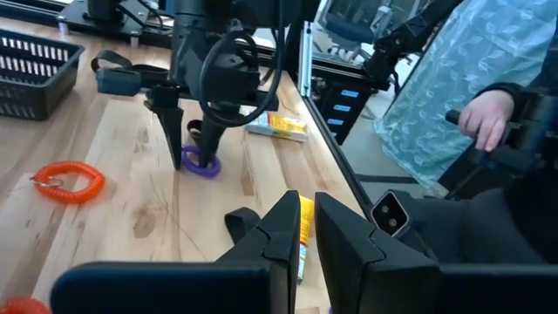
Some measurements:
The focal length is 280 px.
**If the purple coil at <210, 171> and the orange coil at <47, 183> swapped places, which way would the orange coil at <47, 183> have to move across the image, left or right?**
Right

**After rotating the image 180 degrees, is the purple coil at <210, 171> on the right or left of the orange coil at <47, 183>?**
Left

